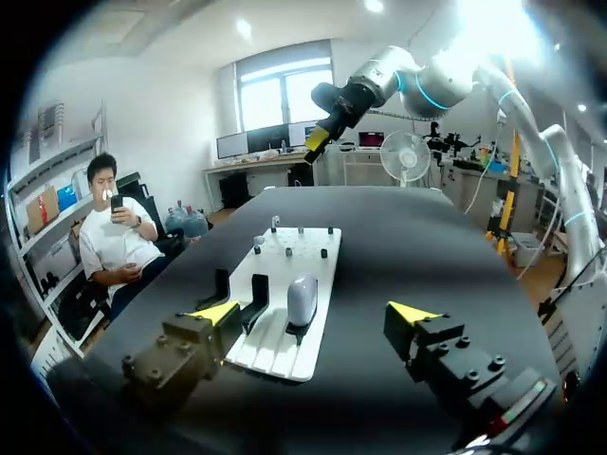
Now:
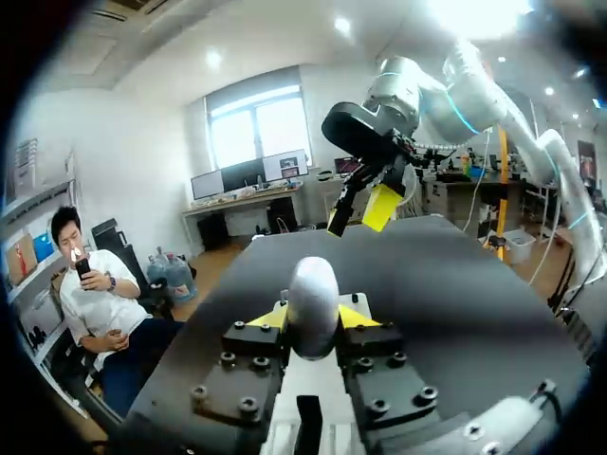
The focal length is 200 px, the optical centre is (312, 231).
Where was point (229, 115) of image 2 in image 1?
[259, 81]
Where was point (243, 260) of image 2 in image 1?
[252, 203]
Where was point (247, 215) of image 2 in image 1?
[268, 177]
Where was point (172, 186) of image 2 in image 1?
[196, 145]
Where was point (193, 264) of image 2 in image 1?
[210, 219]
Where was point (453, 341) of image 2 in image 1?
[407, 278]
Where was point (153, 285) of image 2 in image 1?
[169, 235]
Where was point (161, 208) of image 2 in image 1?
[185, 164]
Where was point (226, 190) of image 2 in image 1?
[250, 151]
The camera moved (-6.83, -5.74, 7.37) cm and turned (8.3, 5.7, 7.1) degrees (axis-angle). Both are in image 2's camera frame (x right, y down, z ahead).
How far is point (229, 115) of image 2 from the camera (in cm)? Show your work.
Same point in image 1: (259, 81)
Lens distortion: too large to triangulate
Depth by eye ≈ 258.5 cm
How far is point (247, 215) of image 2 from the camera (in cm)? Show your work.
Same point in image 1: (268, 177)
Lens distortion: small
With the camera's turn undone = (268, 177) rotated by (-8.3, -5.7, -7.1) degrees = (243, 213)
Parallax in x = 243 - 247 = -4 px, too small to triangulate
Depth by eye ≈ 300.2 cm
